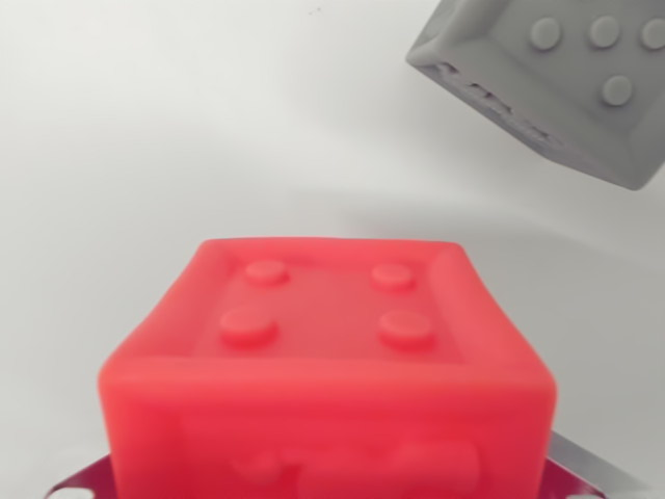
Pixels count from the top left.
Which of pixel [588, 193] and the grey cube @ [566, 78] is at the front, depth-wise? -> The grey cube @ [566, 78] sits closer.
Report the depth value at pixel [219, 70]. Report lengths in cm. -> Roughly 15.9 centimetres from the viewpoint.
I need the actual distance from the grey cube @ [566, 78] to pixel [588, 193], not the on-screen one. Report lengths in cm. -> 6.7 centimetres
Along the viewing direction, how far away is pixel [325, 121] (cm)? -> Approximately 16.3 centimetres.
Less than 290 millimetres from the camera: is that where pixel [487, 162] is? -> Yes
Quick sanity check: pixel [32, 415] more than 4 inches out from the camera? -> Yes
